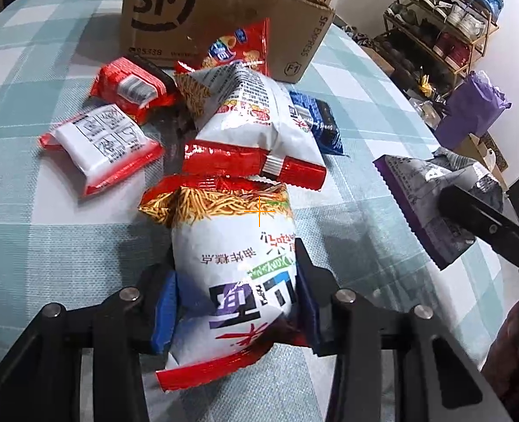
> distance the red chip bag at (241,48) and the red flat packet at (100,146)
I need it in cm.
roughly 15.5 cm
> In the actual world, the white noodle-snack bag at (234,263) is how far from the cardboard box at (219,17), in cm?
roughly 25.6 cm
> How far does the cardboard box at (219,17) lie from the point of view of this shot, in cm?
roughly 22.5 cm
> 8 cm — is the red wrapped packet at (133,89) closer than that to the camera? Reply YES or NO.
NO
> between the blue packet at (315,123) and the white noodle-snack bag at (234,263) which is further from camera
the blue packet
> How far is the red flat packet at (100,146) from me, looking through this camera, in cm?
roughly 15.9 cm
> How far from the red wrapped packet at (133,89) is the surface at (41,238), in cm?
roughly 14.1 cm
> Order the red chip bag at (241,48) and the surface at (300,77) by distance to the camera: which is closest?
the red chip bag at (241,48)
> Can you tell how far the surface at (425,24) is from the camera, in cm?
roughly 145.8 cm
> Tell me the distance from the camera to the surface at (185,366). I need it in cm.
roughly 8.2 cm
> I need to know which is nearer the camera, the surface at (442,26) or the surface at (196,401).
the surface at (196,401)
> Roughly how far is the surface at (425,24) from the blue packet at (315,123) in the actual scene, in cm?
roughly 222.8 cm
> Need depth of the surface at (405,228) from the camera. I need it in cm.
roughly 27.3 cm
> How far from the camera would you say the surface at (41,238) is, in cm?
roughly 13.8 cm
